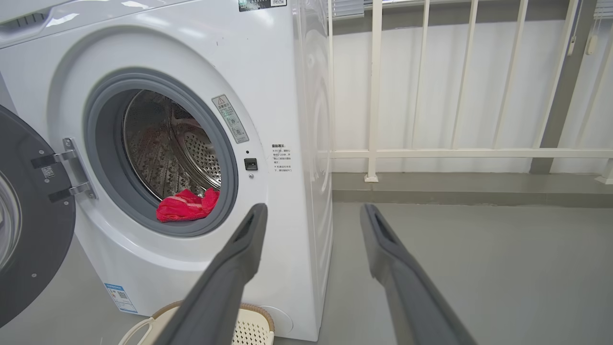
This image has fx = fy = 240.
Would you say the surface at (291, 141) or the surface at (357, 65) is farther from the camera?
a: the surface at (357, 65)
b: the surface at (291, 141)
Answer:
a
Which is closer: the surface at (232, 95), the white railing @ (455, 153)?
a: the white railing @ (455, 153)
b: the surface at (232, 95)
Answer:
b
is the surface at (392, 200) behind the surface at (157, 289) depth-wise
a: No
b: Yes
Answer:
b
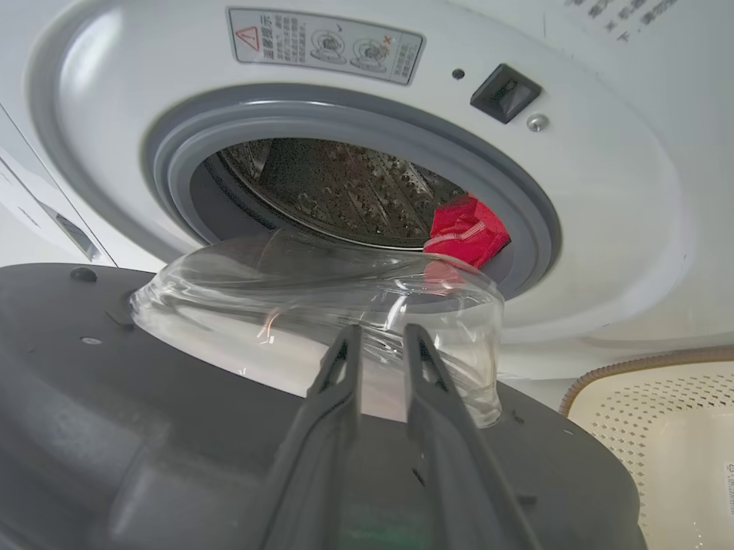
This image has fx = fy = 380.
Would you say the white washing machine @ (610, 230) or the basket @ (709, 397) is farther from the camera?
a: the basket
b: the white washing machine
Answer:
a
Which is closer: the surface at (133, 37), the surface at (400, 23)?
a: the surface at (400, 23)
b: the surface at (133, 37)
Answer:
a
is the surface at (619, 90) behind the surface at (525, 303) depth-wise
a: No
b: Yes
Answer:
a
